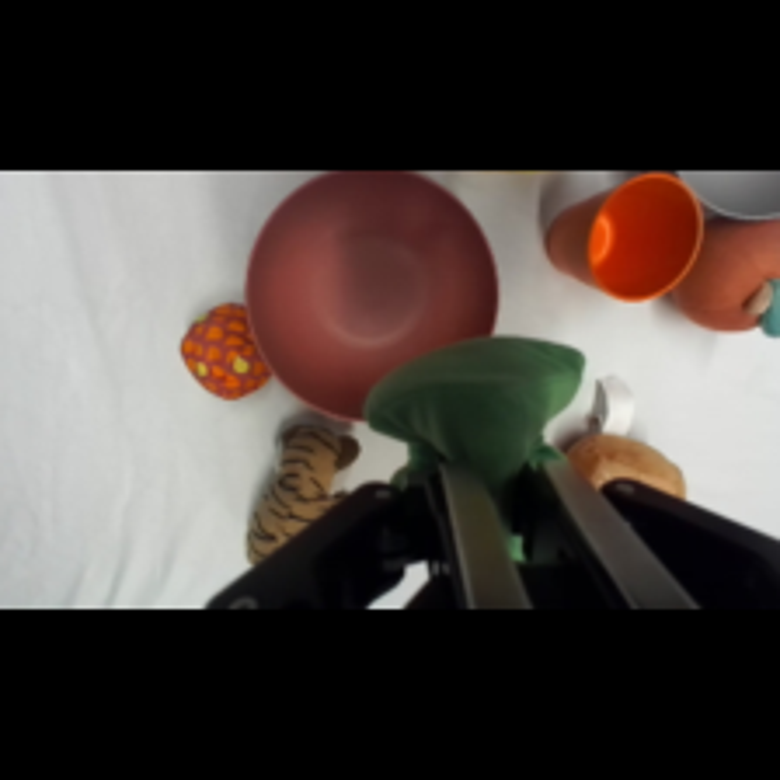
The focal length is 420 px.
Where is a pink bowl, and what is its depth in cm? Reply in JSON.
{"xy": [370, 280], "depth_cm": 34.1}
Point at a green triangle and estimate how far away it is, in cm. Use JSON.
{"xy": [478, 398], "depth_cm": 12.6}
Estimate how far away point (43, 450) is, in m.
0.36
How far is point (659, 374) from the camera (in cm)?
39.9
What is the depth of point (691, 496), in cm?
44.8
